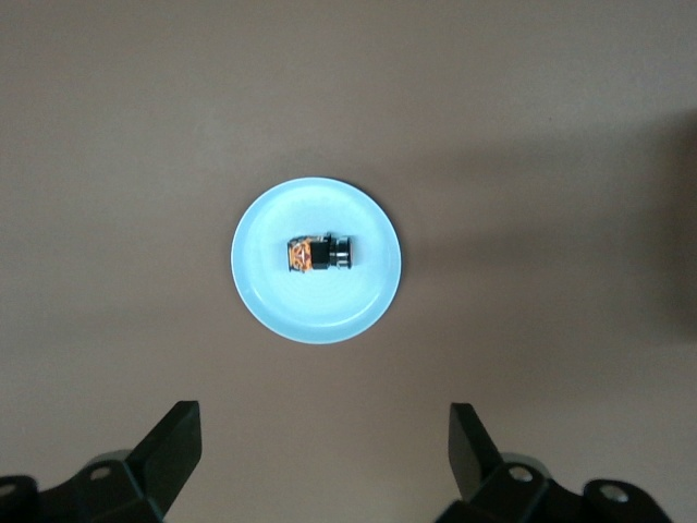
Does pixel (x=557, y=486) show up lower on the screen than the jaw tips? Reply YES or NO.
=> YES
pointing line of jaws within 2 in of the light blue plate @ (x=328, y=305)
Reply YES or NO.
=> YES
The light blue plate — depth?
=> 19.2 in
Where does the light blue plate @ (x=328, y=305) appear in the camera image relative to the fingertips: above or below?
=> above
